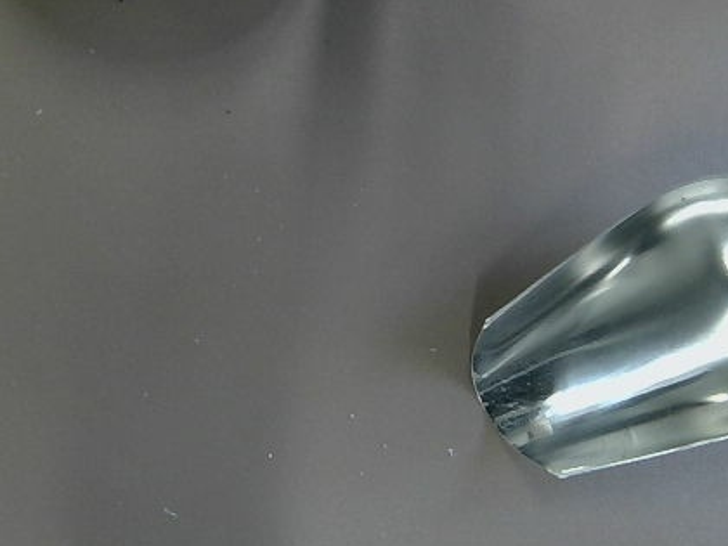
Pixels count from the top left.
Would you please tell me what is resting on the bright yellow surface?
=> The surface is grey, not yellow.
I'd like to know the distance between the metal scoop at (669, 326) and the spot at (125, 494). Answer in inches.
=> 9.0 inches.
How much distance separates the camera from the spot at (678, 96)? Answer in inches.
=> 13.5 inches.
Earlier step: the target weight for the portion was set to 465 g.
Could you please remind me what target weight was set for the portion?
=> The target weight was set to 465 g.
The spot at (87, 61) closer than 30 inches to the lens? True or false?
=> True.
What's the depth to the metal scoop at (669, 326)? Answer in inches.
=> 12.2 inches.
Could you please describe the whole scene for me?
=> The view shows a mostly bare, dull grey surface dotted with small pale specks. A shiny, curved metal object with an open, trough-like end reaches in from the right edge. There is a darker, blurry area along the top left.
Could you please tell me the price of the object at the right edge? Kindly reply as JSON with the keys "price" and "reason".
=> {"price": null, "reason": "The price can't be told from the photo."}
